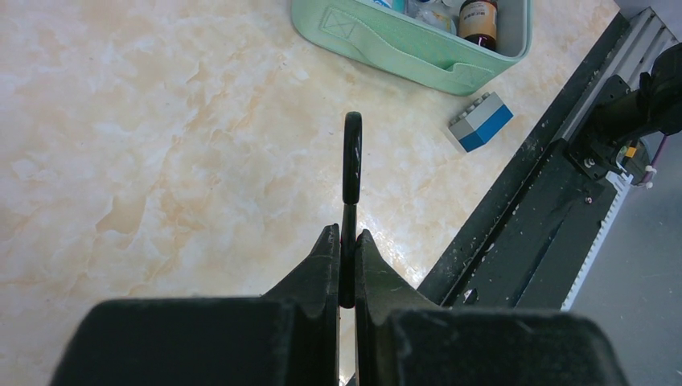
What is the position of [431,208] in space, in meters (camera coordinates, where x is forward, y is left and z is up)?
(0.387, -0.094, -0.017)

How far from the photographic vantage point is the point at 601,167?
1.578ft

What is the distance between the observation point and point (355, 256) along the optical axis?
11.1 cm

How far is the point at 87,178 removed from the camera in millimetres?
284

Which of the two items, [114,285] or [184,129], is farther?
[184,129]

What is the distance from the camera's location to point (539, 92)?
488 millimetres

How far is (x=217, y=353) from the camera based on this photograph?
3.1 centimetres

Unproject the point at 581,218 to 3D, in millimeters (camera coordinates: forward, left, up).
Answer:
(451, -308, -33)

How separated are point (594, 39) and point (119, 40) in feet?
2.195

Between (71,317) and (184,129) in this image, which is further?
(184,129)

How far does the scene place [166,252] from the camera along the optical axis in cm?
29.1

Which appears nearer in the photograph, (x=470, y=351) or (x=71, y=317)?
(x=470, y=351)

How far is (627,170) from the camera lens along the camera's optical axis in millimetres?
507

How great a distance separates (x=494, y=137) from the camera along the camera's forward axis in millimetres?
441

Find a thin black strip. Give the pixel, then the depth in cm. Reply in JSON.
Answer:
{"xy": [351, 161], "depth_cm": 11.5}

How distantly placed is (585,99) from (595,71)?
0.075 meters

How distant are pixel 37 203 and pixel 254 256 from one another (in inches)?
6.79

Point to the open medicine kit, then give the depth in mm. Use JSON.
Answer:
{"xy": [402, 48], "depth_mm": 359}

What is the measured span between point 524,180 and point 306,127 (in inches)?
11.63
